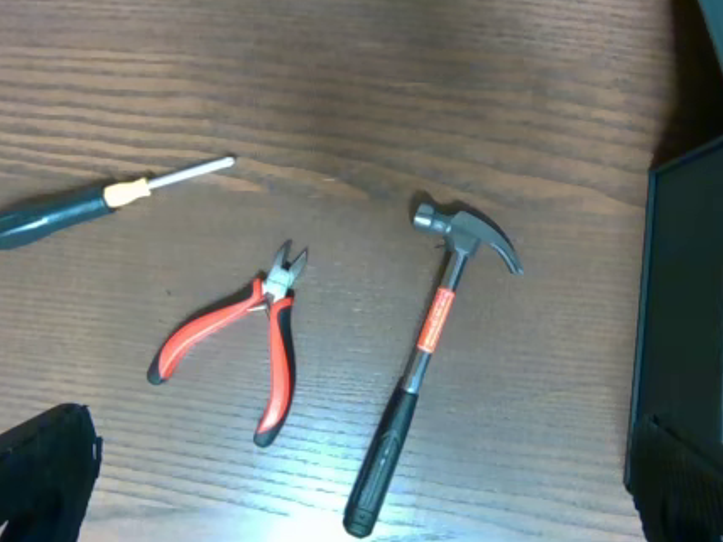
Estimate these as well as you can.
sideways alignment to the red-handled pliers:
Left 5 centimetres.
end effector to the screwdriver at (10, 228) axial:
20 centimetres.
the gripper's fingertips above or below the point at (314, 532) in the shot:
Above.
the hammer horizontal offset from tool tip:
Right 6 centimetres.
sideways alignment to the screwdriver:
Left 20 centimetres.
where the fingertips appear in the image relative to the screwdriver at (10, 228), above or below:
Below.
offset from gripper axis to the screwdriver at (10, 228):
Left 20 centimetres, down 5 centimetres.
